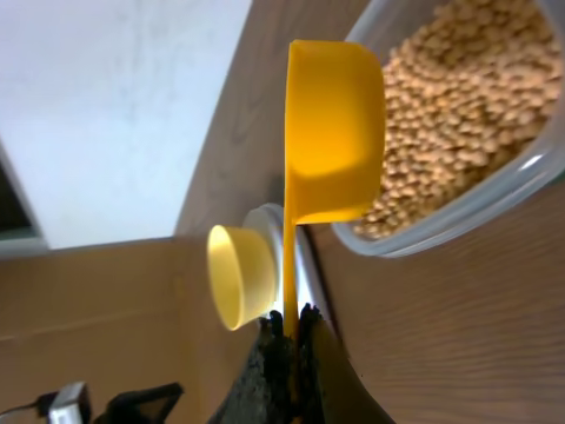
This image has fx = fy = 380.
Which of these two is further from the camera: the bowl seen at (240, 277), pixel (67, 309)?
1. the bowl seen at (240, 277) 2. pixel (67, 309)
2.
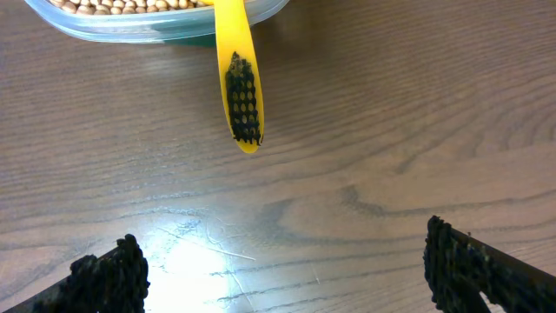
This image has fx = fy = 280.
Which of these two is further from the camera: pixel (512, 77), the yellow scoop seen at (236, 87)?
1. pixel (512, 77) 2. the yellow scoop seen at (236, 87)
1.
